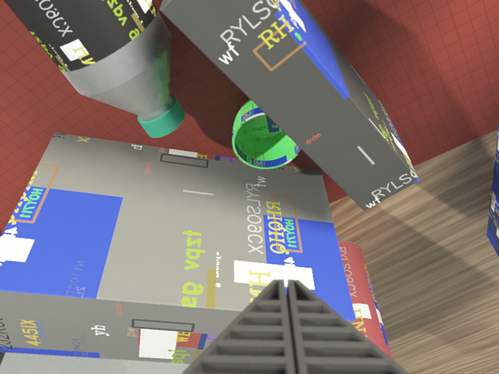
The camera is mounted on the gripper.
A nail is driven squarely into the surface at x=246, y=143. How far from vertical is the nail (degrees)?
78
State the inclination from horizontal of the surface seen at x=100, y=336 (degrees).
0
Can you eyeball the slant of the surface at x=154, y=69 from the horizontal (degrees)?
54
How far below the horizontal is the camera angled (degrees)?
47
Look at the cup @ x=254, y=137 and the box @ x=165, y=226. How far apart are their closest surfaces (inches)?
0.9
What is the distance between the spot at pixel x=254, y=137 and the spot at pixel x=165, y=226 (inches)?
4.0
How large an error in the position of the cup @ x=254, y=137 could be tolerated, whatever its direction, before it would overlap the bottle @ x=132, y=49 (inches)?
1.4
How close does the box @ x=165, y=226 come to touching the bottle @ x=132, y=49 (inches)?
1.6
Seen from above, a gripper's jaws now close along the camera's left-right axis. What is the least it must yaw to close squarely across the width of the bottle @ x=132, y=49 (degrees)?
22
